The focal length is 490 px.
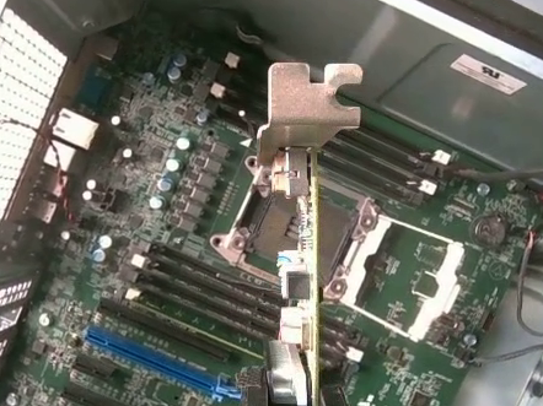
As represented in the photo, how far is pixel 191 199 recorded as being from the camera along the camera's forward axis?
1.016ft

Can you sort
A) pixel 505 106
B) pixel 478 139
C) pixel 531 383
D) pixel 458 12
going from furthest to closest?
pixel 531 383, pixel 478 139, pixel 505 106, pixel 458 12

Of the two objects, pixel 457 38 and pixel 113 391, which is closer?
pixel 457 38

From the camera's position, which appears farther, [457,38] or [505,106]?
[505,106]

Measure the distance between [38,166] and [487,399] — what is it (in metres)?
0.34

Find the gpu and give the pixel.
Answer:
[297,264]

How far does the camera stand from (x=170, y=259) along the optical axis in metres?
0.31

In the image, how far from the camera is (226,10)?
0.28m

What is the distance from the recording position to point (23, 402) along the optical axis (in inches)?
12.08

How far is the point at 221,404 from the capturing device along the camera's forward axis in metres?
0.31

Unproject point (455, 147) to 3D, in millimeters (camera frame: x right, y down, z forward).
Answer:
(120, -36, 320)

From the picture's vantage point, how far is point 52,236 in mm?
306

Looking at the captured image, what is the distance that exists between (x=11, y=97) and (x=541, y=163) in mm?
290

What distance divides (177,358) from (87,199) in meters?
0.12

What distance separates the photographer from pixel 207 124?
12.39 inches

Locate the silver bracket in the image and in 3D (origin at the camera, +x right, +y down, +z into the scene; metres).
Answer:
(306, 98), at (0.009, -0.027, 0.127)

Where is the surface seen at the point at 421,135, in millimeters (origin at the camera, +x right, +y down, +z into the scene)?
(97, -43, 318)

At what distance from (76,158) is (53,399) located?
160 mm

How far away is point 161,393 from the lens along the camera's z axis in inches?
12.20
